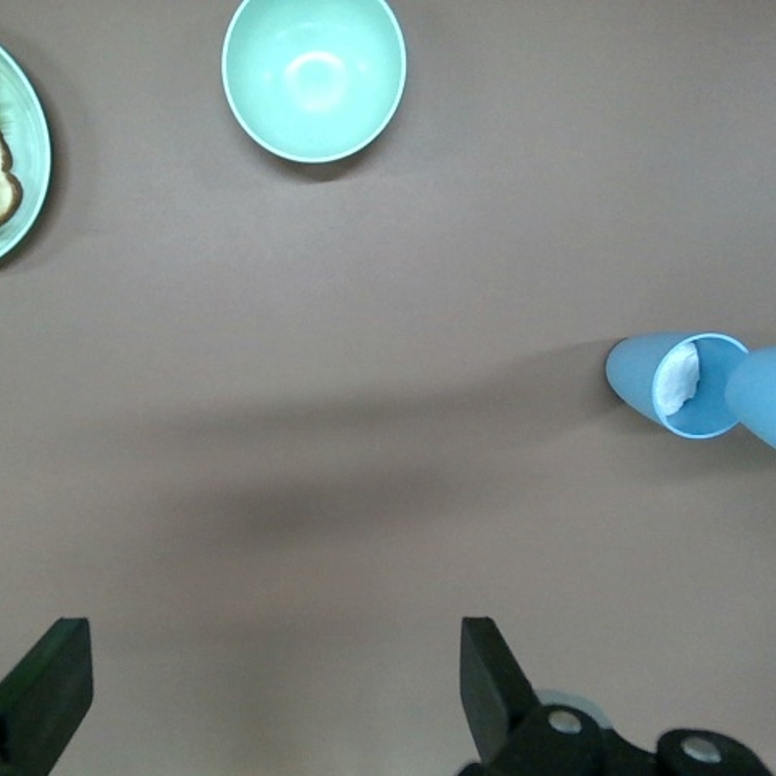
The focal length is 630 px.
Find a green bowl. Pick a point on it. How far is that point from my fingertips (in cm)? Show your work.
Where the fingertips would meet: at (277, 631), depth ≈ 16.4 cm
Green bowl: at (314, 68), depth ≈ 48.9 cm
Forward = object depth - fingertip depth = 48.9 - 16.4 = 32.5 cm
Right of the fingertips ≈ 0.8 cm
Down from the fingertips ≈ -31.8 cm
Straight-line distance = sqrt(forward^2 + right^2 + down^2) = sqrt(32.5^2 + 0.8^2 + (-31.8)^2) = 45.5 cm
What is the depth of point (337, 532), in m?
0.573
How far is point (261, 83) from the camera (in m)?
0.483
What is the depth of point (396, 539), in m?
0.575
